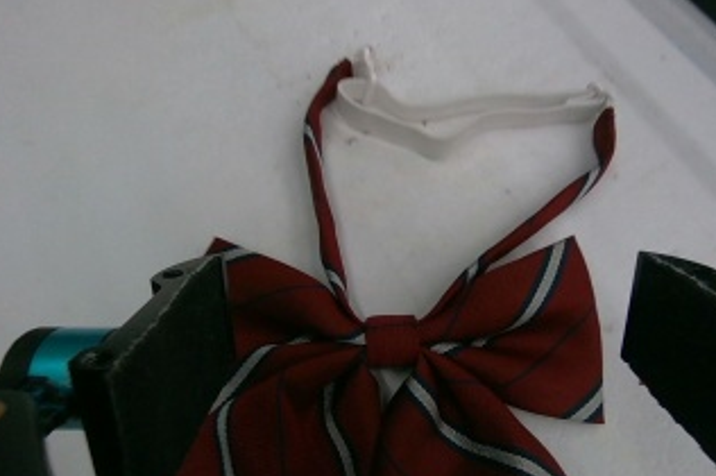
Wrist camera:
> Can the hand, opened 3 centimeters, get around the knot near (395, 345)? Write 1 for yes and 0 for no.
1
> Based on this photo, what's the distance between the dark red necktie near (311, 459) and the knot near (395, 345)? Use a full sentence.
Taking depth into account, the dark red necktie near (311, 459) and the knot near (395, 345) are 4 centimeters apart.
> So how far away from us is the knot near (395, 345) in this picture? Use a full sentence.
The distance from the camera to the knot near (395, 345) is 15 centimeters.
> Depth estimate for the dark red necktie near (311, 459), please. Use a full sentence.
The distance between the camera and the dark red necktie near (311, 459) comes out to 14 centimeters.
